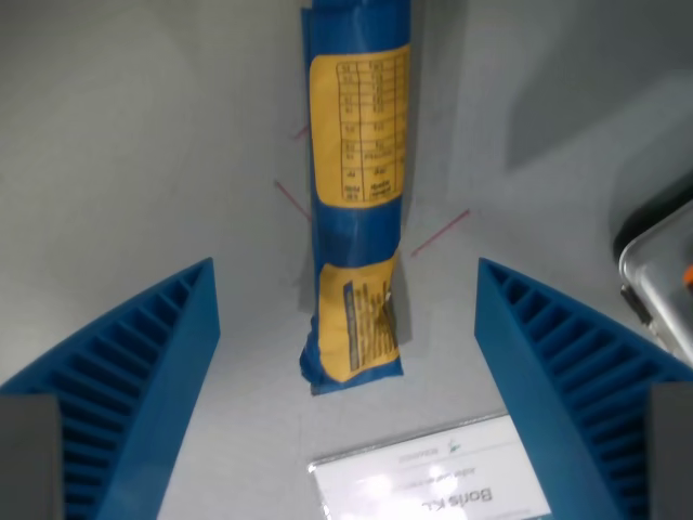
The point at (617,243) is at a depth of twenty-six centimetres.
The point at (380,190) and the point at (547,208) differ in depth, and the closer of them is the point at (380,190).
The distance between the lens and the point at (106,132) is twenty-four centimetres.
